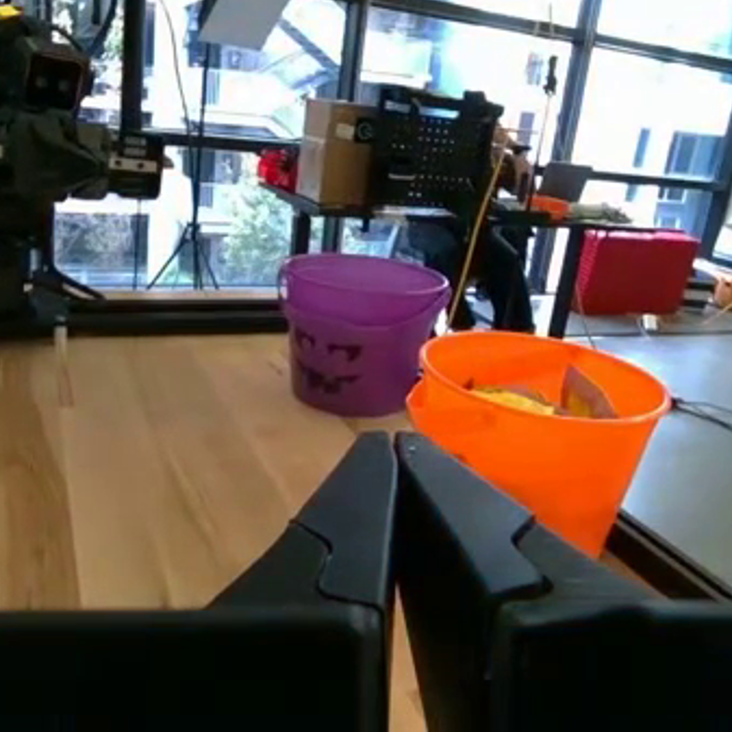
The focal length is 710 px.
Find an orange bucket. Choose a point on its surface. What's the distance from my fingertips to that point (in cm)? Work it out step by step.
Where the fingertips would meet: at (402, 461), depth ≈ 10.9 cm
Orange bucket: at (559, 461), depth ≈ 36.3 cm
Ahead = object depth - fingertip depth = 36.3 - 10.9 = 25.4 cm
Right of the fingertips ≈ 10.5 cm
Down from the fingertips ≈ 4.4 cm
Total distance = √(ahead² + right² + down²) = √(25.4² + 10.5² + 4.4²) = 27.8 cm
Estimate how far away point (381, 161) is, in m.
2.449
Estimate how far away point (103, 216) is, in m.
3.584
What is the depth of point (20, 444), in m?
0.500
